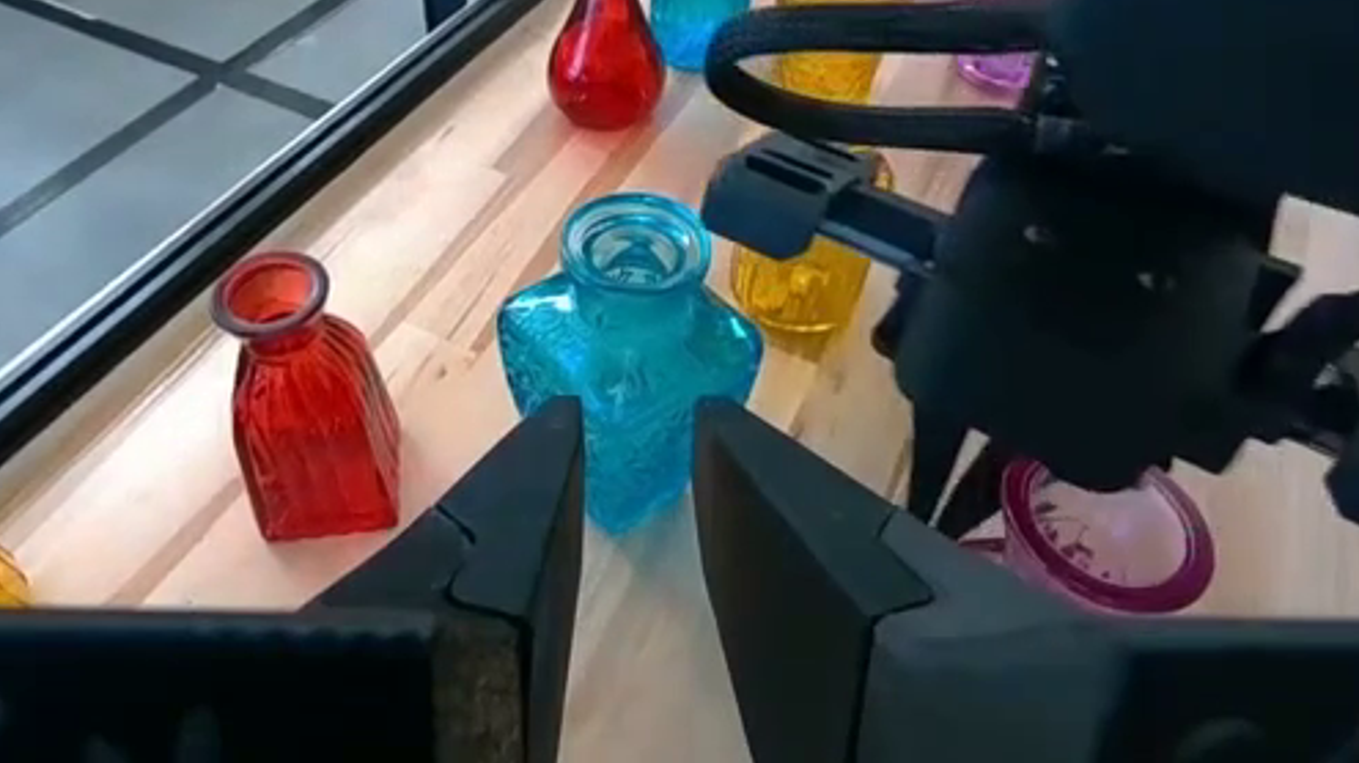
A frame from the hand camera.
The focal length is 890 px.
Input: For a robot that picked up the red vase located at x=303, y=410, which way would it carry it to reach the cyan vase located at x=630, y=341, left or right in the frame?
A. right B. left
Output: A.
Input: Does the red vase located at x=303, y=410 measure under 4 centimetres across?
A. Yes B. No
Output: B.
